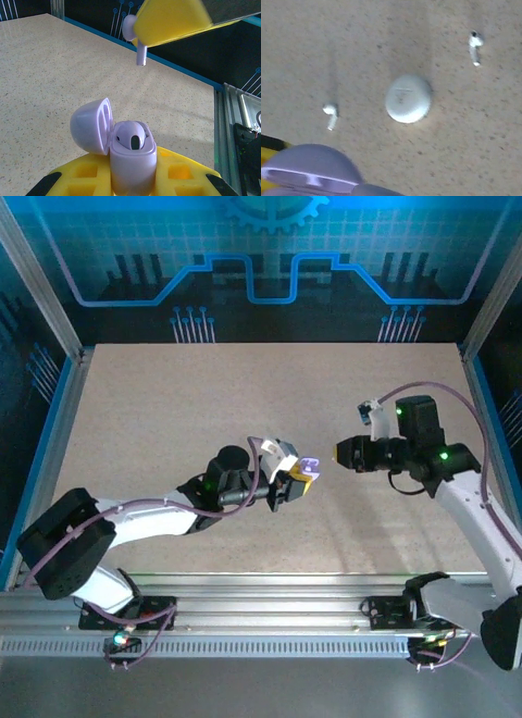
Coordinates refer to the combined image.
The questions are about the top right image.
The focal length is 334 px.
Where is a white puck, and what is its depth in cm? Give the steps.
Position in the image: (408, 99)
Opposite edges: (405, 123), (411, 74)
Apparent size = sqrt((411 - 405)^2 + (123 - 74)^2) = 49 px
Actual size: about 4.9 cm
Distance from the camera = focal length * actual size / apparent size = 334 * 4.9 / 49 = 33.4 cm
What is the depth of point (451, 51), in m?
0.335
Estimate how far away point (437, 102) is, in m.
0.331
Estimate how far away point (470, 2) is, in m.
0.337
